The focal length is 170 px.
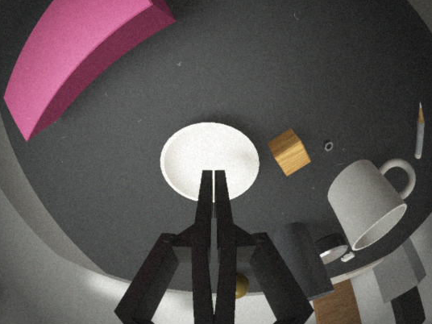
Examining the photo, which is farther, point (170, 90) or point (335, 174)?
point (335, 174)

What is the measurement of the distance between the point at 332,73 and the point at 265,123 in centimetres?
7.6

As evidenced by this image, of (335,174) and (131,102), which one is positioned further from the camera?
(335,174)

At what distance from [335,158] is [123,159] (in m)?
0.226

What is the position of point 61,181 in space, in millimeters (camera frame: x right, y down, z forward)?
(-234, 31, 182)

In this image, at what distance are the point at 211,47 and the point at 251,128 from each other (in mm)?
72

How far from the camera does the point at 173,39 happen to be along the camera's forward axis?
97 mm

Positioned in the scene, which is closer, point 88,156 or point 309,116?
point 309,116

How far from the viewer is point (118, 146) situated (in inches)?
5.87

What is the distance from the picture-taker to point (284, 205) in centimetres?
19.6

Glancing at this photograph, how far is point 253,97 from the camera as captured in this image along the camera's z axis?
123 mm

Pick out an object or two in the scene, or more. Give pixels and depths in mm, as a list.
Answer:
- mug [368, 200]: 120 mm
- block [290, 151]: 123 mm
- ball [242, 285]: 292 mm
- can [331, 247]: 232 mm
- cup [303, 260]: 166 mm
- bowl [209, 155]: 150 mm

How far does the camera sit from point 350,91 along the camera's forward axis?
0.113 metres

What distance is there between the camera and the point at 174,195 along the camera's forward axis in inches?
7.34

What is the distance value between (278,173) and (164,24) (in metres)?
0.164

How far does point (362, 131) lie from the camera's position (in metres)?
0.135

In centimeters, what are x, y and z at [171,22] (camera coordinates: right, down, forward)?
(-3.0, -9.4, 8.6)

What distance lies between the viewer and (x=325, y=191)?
0.604 ft
